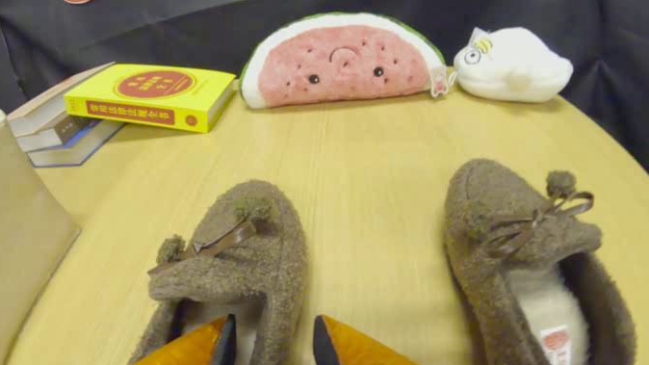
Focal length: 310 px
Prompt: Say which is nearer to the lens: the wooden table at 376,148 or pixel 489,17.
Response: the wooden table at 376,148

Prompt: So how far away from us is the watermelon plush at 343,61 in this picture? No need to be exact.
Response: about 16 inches

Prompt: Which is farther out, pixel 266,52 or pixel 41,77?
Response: pixel 41,77

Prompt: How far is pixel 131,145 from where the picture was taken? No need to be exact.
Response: about 16 inches

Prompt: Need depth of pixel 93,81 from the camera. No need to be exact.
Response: about 16 inches

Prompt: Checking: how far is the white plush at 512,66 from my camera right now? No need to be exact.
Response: about 15 inches

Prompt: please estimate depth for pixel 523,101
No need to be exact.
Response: about 17 inches

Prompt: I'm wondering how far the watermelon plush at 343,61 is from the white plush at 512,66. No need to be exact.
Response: about 10 inches

